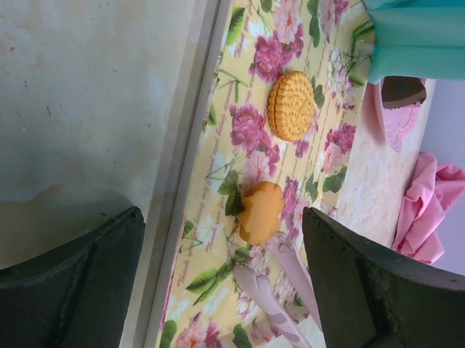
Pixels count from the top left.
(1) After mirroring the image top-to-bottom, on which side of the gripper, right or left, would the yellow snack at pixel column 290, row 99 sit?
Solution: right
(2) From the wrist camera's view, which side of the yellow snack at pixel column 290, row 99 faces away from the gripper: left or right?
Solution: right
